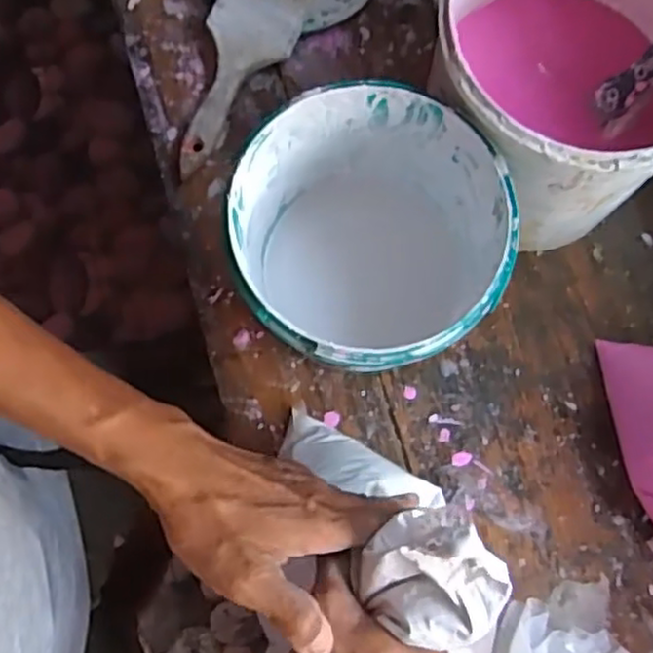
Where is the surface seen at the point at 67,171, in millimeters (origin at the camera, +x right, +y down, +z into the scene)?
(-515, -311, 1406)

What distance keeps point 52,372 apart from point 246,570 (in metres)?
0.128

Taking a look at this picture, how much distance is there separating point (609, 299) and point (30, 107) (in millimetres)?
1285

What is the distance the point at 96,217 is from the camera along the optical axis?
136.3 centimetres

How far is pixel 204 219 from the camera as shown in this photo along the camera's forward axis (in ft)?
1.864

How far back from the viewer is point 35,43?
144.6 cm

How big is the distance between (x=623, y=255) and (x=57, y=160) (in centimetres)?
119.1

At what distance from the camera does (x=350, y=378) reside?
0.544 m

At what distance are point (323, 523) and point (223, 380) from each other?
0.205 meters

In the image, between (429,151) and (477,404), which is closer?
(429,151)

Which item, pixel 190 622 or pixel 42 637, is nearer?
pixel 42 637

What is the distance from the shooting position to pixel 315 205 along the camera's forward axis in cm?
69.3

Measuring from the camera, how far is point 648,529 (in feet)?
1.709

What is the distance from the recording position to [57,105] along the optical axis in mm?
1427

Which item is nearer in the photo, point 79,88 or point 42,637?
point 42,637

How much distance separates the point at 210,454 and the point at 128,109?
3.881 ft

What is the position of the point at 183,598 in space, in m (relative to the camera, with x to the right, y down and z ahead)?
(-0.234, 0.448, 1.212)

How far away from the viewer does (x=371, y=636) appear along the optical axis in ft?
1.189

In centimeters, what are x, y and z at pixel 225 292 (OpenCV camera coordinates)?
(-8.0, -2.7, 56.1)

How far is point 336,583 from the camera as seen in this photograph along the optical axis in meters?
0.383

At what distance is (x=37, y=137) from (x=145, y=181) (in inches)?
10.69

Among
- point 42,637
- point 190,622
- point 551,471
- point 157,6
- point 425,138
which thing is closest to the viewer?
point 42,637

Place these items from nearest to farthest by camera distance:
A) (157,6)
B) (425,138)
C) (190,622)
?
1. (425,138)
2. (157,6)
3. (190,622)
